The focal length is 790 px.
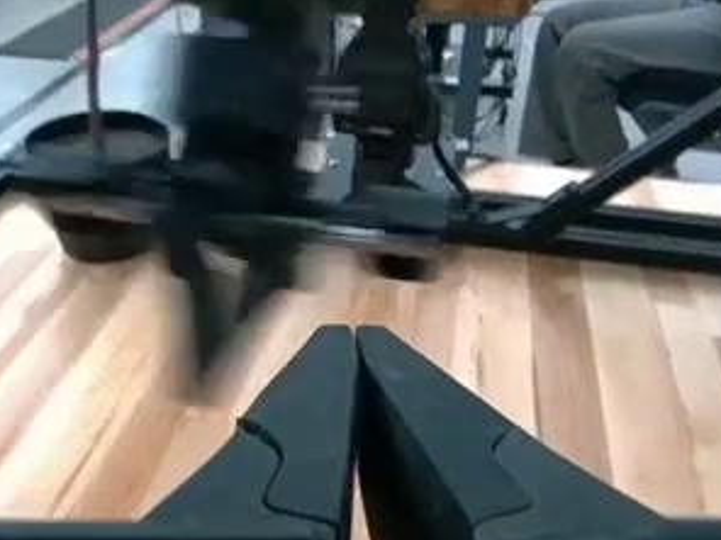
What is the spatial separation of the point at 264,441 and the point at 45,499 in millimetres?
433

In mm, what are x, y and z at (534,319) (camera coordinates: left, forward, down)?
(-134, 634, 38)

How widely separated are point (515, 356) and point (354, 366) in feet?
1.697

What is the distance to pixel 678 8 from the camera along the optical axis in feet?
6.618

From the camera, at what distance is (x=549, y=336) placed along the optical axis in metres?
0.616

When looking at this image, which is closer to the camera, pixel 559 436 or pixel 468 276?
pixel 559 436

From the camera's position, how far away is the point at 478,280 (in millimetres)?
677

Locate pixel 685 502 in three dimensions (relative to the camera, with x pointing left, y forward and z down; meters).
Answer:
(-0.189, 0.486, 0.136)

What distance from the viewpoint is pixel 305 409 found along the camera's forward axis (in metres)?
0.078

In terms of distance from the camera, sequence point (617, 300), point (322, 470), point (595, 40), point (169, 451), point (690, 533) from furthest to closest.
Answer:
point (595, 40), point (617, 300), point (169, 451), point (322, 470), point (690, 533)

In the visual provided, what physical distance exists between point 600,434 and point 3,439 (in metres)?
0.382

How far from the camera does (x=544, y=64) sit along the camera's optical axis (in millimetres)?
2101

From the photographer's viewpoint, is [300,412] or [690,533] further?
[300,412]

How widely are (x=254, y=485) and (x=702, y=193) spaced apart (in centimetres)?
83.3

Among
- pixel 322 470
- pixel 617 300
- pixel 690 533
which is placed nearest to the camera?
pixel 690 533

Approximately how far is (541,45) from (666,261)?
1500 millimetres

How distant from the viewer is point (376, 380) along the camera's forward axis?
8.8 cm

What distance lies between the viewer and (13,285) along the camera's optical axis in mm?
628

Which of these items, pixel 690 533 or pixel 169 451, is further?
pixel 169 451

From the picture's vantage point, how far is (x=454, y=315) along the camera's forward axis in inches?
24.94

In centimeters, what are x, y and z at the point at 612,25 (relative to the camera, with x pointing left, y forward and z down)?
(-61.6, 196.4, -60.4)

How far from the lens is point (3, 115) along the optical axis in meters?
3.112
